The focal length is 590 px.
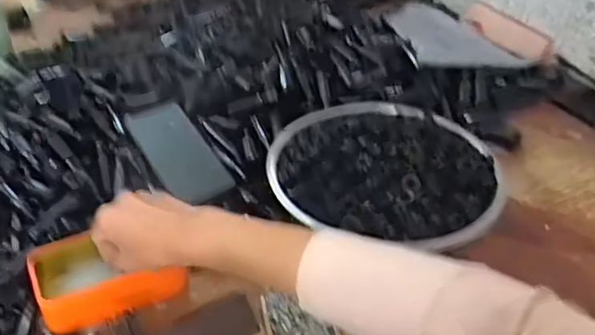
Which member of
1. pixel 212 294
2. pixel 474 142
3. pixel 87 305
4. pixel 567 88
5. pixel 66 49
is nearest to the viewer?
pixel 87 305

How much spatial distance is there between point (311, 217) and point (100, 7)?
68.8 centimetres

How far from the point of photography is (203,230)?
1.542 ft

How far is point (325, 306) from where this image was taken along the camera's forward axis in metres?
0.414

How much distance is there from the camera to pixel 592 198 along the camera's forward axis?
0.685 meters

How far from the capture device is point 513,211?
679 mm

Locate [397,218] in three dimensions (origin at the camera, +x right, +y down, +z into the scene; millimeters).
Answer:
(89, 47, 585)

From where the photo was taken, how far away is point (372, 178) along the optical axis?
24.15 inches

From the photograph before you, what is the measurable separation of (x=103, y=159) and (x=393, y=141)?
1.049ft

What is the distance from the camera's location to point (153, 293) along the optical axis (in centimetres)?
53.0

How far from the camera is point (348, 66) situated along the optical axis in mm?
782

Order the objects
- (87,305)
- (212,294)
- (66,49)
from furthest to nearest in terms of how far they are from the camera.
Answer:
(66,49) > (212,294) > (87,305)

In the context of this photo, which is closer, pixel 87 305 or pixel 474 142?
pixel 87 305

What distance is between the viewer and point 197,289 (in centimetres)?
58.2

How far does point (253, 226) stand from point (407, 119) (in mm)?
268

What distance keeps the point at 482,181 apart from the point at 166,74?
1.332ft

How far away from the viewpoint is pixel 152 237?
18.69 inches

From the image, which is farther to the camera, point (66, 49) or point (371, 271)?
point (66, 49)

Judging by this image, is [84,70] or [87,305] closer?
[87,305]

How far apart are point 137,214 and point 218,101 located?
0.872ft

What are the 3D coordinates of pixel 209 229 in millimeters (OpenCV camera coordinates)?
(-72, 50, 470)

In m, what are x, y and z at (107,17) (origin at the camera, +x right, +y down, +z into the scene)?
(-0.340, -0.269, 1.002)

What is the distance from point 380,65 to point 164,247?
1.427 ft
